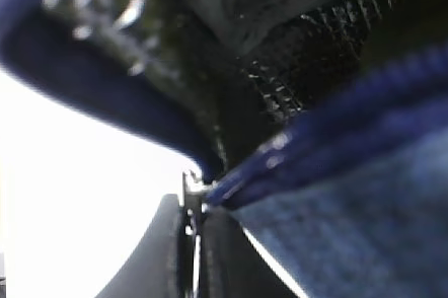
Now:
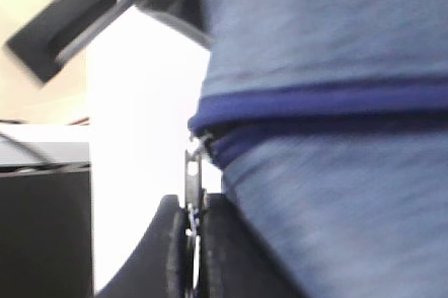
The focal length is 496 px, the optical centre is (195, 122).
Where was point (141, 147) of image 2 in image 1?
[54, 227]
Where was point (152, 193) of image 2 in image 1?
[70, 285]
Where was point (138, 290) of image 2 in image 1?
on the gripper
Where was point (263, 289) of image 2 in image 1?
on the gripper
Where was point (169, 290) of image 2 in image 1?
on the gripper
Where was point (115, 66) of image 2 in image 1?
[21, 134]
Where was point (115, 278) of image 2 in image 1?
on the gripper
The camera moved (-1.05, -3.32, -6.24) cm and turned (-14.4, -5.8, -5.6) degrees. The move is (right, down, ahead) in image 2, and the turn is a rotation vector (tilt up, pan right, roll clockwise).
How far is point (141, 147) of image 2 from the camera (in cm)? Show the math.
In image 1: (54, 227)
Lens distortion: small
Corrected for the turn = (54, 227) rotated by (14.4, 5.8, 5.6) degrees = (106, 89)
Disparity in y = 89 - 147 = -58 px
Pixels from centre = 89 - 122 = -33 px
Depth = (focal length * move down - pixels from centre * move ahead) / disparity = (496 * (-3.32) - (-33) * (-6.24)) / (-58) = (-1646.72 - 205.92) / (-58) = -1852.64 / (-58) = 31.9 cm
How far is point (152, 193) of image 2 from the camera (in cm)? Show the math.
In image 1: (70, 285)
Lens distortion: small
Corrected for the turn = (70, 285) rotated by (14.4, 5.8, 5.6) degrees = (118, 144)
Disparity in y = 144 - 193 = -49 px
Pixels from centre = 144 - 122 = 22 px
Depth = (focal length * move down - pixels from centre * move ahead) / disparity = (496 * (-3.32) - 22 * (-6.24)) / (-49) = (-1646.72 - (-137.28)) / (-49) = -1509.44 / (-49) = 30.8 cm
